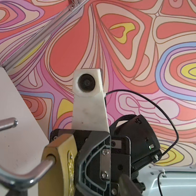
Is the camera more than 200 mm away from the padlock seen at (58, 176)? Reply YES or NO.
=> NO.
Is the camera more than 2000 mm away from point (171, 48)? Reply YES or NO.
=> NO.
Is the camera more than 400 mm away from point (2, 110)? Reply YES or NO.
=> YES.
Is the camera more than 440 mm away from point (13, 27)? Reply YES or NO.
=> YES.
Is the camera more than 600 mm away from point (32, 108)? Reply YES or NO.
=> YES.
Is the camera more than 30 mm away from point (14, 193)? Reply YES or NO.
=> YES.
